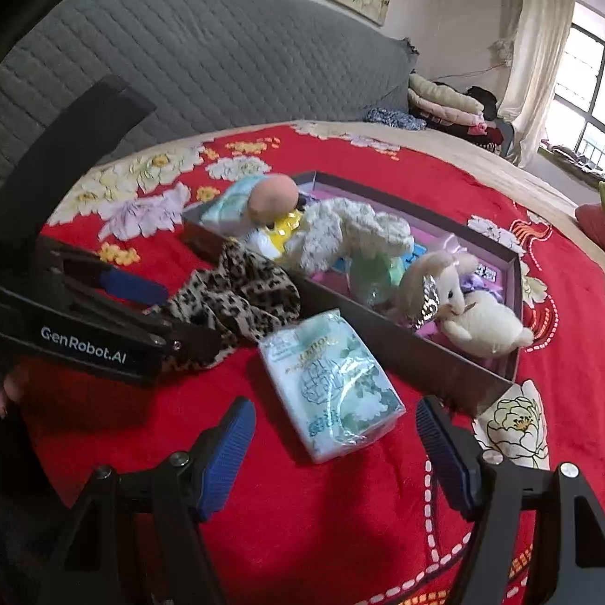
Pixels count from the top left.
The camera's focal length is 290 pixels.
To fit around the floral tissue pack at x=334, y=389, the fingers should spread 5.5 centimetres.
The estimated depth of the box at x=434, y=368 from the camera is 16.4 centimetres.
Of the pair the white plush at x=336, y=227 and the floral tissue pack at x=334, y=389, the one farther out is the white plush.
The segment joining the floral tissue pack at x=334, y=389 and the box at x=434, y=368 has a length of 6.4 centimetres.
